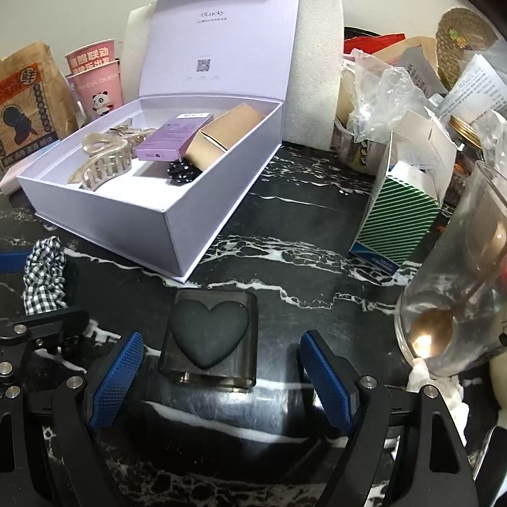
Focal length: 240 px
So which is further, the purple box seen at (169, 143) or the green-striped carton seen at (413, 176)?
My answer is the purple box.
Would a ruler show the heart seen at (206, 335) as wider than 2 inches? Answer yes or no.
No.
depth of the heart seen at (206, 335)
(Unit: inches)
Estimated at 3.9 inches.
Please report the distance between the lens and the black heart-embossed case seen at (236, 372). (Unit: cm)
Roughly 9.2 centimetres.
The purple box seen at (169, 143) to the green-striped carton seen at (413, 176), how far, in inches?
About 8.0 inches, straight-line.
